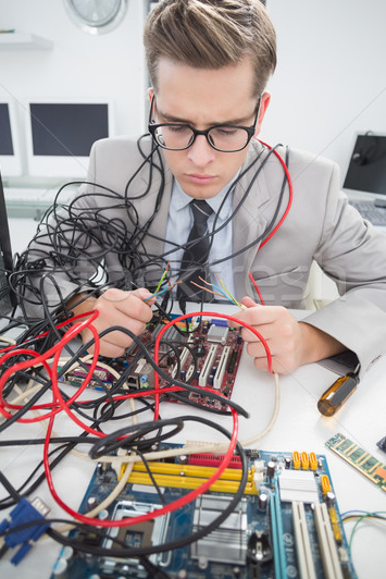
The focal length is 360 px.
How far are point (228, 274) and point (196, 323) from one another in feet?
1.30

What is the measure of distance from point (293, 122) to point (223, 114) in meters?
1.90

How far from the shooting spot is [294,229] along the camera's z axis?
1128 mm

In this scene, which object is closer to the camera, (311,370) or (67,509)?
(67,509)

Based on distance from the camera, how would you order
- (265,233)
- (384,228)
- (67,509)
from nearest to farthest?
1. (67,509)
2. (265,233)
3. (384,228)

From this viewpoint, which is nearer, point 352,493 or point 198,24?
point 352,493

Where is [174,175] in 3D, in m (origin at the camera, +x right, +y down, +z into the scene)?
(-0.05, -0.33, 1.03)

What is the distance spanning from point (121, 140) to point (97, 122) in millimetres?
1279

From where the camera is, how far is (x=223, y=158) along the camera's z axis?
870 mm

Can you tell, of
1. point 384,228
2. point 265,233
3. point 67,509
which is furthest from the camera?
point 384,228

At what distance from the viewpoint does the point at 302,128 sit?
2.41 metres

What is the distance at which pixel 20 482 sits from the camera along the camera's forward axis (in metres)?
0.50

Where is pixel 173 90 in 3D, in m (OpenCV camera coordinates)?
(-0.04, -0.44, 0.78)

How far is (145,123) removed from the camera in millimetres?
2517

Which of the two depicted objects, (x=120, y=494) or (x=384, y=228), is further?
(x=384, y=228)

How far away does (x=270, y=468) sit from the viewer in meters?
0.49

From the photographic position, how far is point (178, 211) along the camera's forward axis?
114 cm

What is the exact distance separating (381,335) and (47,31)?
2.83 m

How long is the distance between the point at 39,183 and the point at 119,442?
2625mm

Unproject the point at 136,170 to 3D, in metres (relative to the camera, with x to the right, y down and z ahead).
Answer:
(-0.19, -0.40, 1.18)

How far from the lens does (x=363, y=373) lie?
2.33ft

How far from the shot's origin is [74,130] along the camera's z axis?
2.33 meters

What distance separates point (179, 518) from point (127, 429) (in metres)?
0.12
